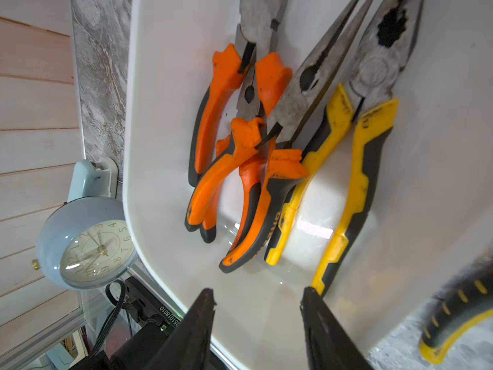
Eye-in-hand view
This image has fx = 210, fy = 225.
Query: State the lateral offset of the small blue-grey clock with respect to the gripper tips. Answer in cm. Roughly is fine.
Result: 17 cm left
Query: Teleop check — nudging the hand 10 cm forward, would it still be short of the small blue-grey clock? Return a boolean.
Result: false
